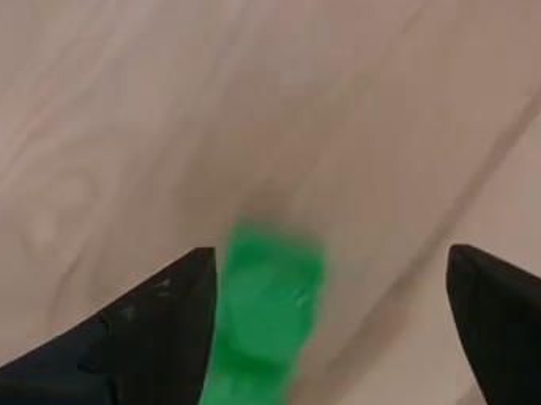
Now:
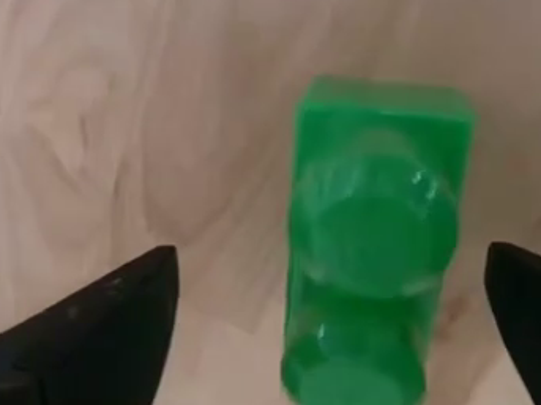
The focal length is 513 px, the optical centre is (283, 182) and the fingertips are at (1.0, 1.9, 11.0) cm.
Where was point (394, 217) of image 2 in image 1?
[279, 311]
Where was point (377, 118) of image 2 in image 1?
[277, 255]
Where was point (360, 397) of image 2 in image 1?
out of view
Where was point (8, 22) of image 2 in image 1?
[27, 139]
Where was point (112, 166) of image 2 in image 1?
[75, 249]
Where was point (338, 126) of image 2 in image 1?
[253, 256]
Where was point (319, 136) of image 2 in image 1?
[241, 259]
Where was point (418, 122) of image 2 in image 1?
[298, 261]
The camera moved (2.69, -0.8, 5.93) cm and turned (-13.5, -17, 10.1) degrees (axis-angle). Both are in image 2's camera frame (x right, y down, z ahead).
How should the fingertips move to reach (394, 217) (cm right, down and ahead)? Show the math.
In image 1: (279, 311)
Lens distortion: small
Corrected for the turn = (279, 311) rotated by (13.5, 17, -10.1) degrees = (446, 175)
Parallax in x = 446 - 394 = 52 px
Pixels from centre = 446 - 283 = 163 px
Depth = (focal length × move right - pixels from centre × move ahead) / parallax = (513 × 2.69 - 163 × 5.93) / 52 = (1379.97 - 966.59) / 52 = 413.38 / 52 = 7.9 cm
Right of the camera = (x - centre x) × depth / focal length = (394 - 283) × 7.9 / 513 = 1.7 cm
Down from the camera = (y - centre y) × depth / focal length = (217 - 182) × 7.9 / 513 = 0.5 cm
From the fingertips = (right, down, depth) - fingertips = (1.7, 0.5, 7.9) - (1.0, 1.9, 11.0) = (0.7, -1.4, -3.1) cm
Between the fingers? no
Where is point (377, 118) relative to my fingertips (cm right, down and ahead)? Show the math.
In image 1: (277, 255)
Lens distortion: small
Corrected for the turn = (277, 255) rotated by (13.5, 17, -10.1) degrees = (436, 120)
Parallax in x = 436 - 377 = 59 px
Pixels from centre = 436 - 283 = 153 px
Depth = (focal length × move right - pixels from centre × move ahead) / parallax = (513 × 2.69 - 153 × 5.93) / 59 = (1379.97 - 907.29) / 59 = 472.68 / 59 = 8.0 cm
Right of the camera = (x - centre x) × depth / focal length = (377 - 283) × 8.0 / 513 = 1.5 cm
Down from the camera = (y - centre y) × depth / focal length = (118 - 182) × 8.0 / 513 = -1.0 cm
From the fingertips = (right, down, depth) - fingertips = (1.5, -1.0, 8.0) - (1.0, 1.9, 11.0) = (0.5, -2.9, -3.0) cm
Between the fingers? no
